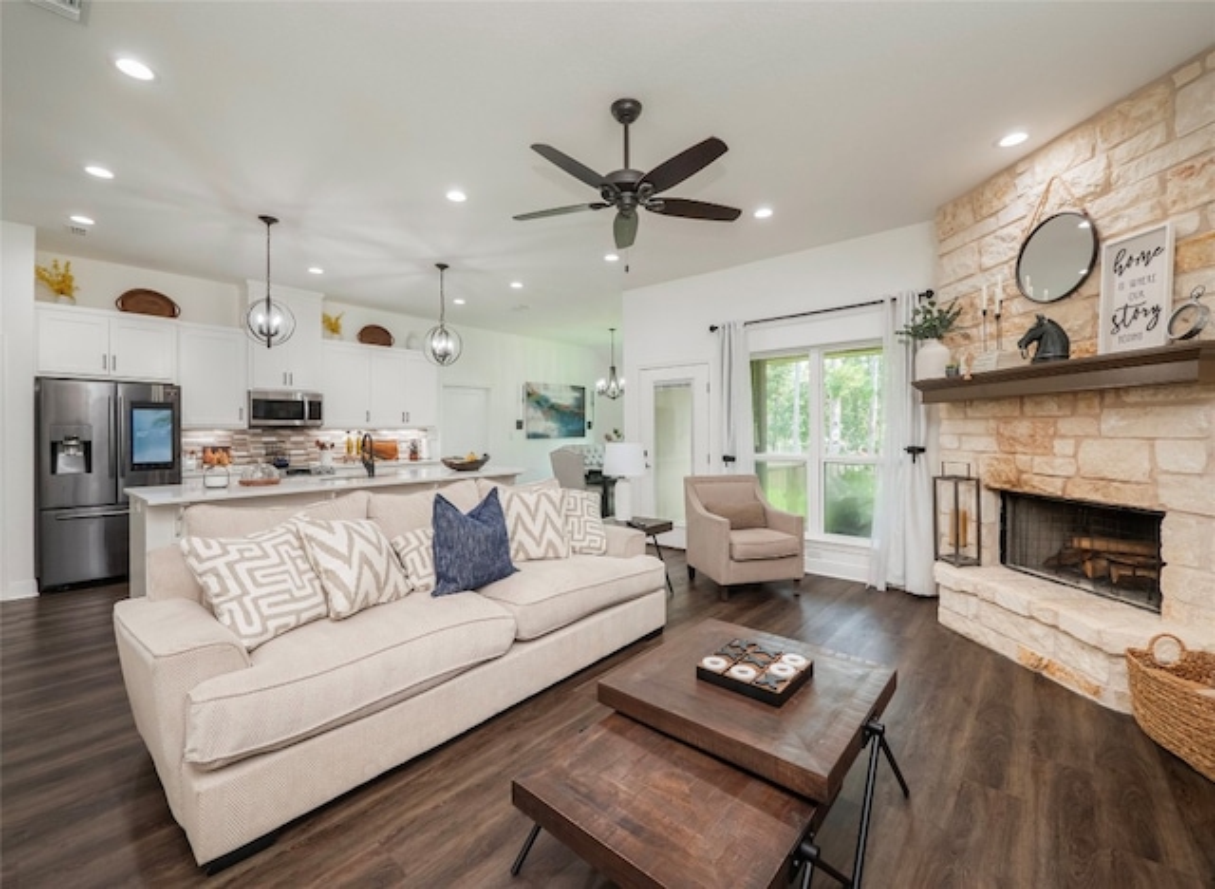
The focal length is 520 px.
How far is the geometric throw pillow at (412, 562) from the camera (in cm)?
272.9
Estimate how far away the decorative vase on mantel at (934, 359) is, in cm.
381.8
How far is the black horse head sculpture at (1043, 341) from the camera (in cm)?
300.2
